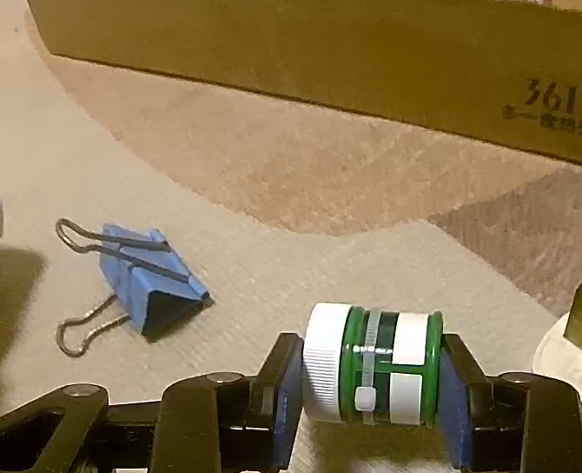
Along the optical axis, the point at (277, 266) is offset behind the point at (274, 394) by 127mm.
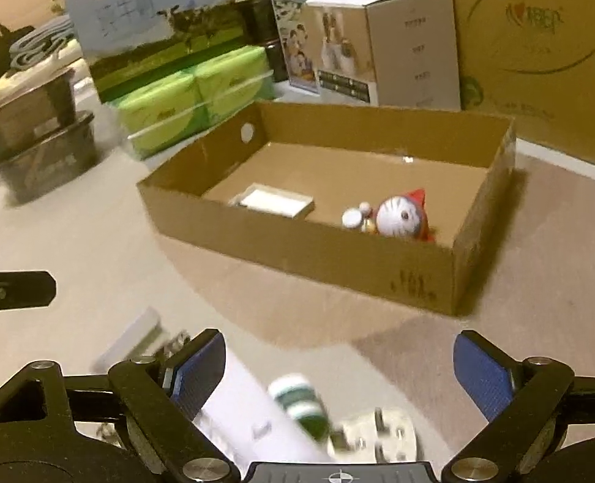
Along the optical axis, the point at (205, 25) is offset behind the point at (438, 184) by 246mm.
